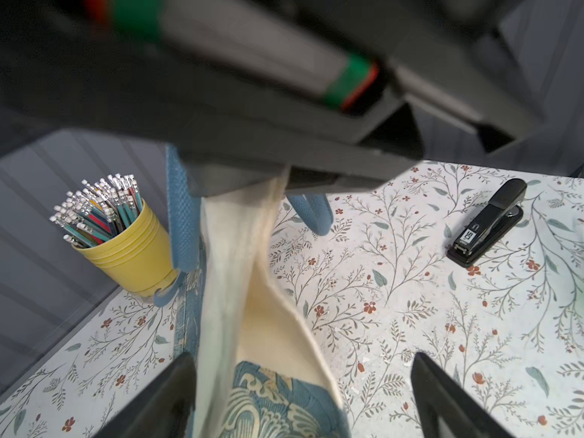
Input: How far back from the lens is point x=379, y=233 (cm)? Tell me briefly.
Output: The distance between the lens and point x=379, y=233 is 46 centimeters.
Input: From this vantage point, how far off is point x=520, y=203 (cm)? Tell me briefly.
Output: The camera's distance to point x=520, y=203 comes out to 42 centimeters.
Input: In this image, is point x=540, y=331 over 68 centimeters away from the camera?
Output: no
Input: Could you tell me how far apart point x=379, y=233 and point x=540, y=331 really are (cm)? Tell me briefly.
Output: As the crow flies, point x=379, y=233 to point x=540, y=331 is 24 centimeters.
Input: Okay, point x=417, y=423 versus point x=117, y=184: which one's closer to the camera? Use a full sentence.
Output: Of the two, point x=417, y=423 and point x=117, y=184, the one nearest the camera is point x=417, y=423.
Input: Let me know the depth of point x=578, y=145. [cm] Tell me briefly.
Output: The distance between the lens and point x=578, y=145 is 45 centimeters.
Input: Find the distance between point x=54, y=272 and the camera. [cm] Tell me briefly.
Output: Along the camera's viewing axis, point x=54, y=272 is 47 centimeters out.
Input: So how far is point x=54, y=272 from point x=417, y=423 (cm)? Use a full sentence.
Output: Measured point to point, point x=54, y=272 and point x=417, y=423 are 61 centimeters apart.
